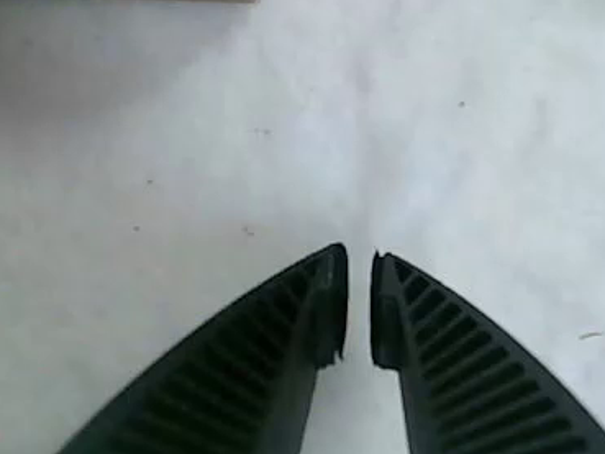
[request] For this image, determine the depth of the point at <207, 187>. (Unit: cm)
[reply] About 15.3 cm.
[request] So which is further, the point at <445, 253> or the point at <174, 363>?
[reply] That would be the point at <445, 253>.
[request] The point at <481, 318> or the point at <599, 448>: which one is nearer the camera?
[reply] It's the point at <599, 448>.
